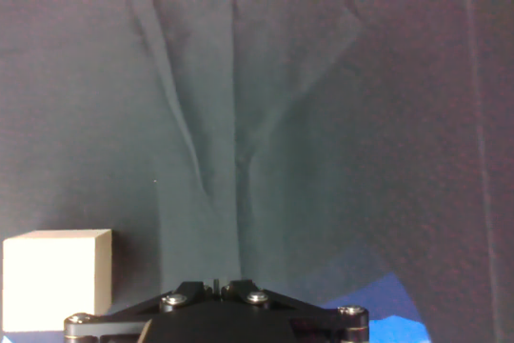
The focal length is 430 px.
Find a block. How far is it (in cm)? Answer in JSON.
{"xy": [56, 279], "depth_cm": 29.0}
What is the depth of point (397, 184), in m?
0.366
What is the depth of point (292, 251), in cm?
35.7
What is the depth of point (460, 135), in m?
0.371
